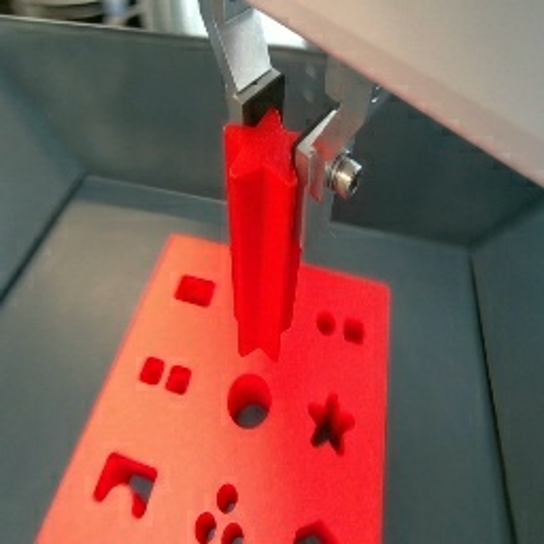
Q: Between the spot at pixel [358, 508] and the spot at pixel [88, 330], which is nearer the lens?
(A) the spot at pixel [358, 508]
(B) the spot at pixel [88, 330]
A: (A)
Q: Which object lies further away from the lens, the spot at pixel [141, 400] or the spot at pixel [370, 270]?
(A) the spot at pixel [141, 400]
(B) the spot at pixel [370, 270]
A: (B)
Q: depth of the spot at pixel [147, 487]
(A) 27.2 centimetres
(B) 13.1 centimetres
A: (A)
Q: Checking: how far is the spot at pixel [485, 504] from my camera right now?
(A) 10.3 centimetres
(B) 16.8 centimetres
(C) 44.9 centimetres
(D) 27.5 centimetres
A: (D)
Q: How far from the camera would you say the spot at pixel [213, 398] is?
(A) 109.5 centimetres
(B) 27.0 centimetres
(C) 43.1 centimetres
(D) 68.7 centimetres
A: (B)
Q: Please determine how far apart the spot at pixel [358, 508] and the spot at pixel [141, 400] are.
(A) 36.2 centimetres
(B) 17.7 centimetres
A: (B)
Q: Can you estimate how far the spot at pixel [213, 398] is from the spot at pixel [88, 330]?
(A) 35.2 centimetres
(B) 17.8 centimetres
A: (B)
